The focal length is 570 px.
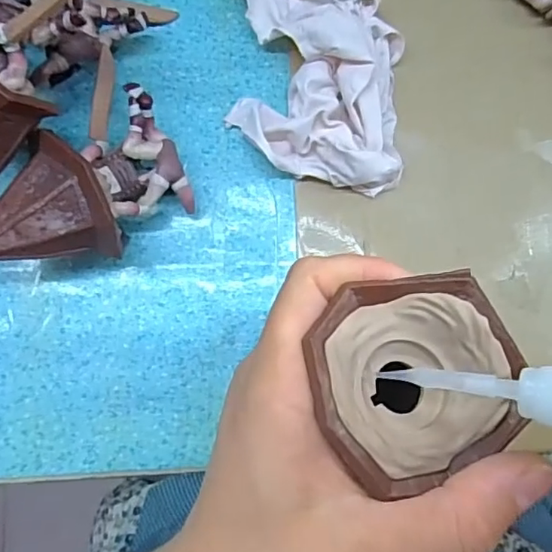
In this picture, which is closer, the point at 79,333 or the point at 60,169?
the point at 60,169

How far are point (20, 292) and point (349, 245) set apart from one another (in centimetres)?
17.0

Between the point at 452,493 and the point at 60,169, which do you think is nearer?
the point at 452,493

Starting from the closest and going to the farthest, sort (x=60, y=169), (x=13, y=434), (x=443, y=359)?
(x=443, y=359) → (x=60, y=169) → (x=13, y=434)

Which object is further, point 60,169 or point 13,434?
point 13,434

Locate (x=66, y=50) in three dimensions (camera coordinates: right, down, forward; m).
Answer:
(-0.101, -0.108, 0.271)

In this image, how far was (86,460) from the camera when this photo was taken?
289 mm

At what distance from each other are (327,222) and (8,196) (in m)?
0.153

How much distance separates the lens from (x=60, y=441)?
0.949 feet

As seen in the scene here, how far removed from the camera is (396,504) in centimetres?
16.0

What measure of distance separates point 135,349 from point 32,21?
0.156 m

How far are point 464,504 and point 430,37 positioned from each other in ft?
0.848

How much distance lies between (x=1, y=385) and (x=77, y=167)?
4.89 inches

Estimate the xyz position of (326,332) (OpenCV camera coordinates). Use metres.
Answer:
(0.015, 0.017, 0.174)

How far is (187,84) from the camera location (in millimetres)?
306

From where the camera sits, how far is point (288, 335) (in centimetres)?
17.4

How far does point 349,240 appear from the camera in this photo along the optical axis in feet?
0.984

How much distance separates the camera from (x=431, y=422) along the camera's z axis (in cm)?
17.3

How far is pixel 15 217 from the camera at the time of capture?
24.2 cm

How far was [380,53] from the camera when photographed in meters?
0.302

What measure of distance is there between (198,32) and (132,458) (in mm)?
227

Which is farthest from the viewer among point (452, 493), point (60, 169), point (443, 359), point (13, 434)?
point (13, 434)

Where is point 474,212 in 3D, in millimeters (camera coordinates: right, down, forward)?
(108, -34, 307)
